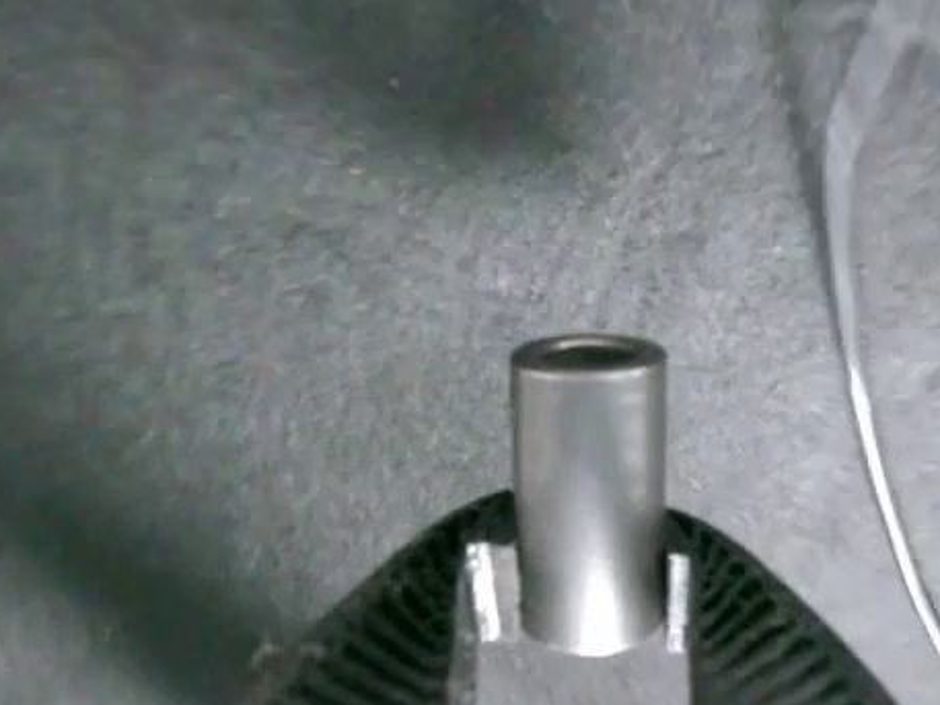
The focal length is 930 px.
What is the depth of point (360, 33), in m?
0.15
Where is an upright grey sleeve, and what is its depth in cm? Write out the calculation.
Pixel: (591, 479)
Edge pixels: (588, 336), (588, 654)
Size in pixels = 654 − 336 = 318 px
Actual size ≈ 3.9 cm
Distance from the camera = focal length × actual size ÷ size in pixels = 930 × 3.9 ÷ 318 = 11.4 cm
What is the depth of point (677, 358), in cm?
18.0
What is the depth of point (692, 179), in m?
0.16
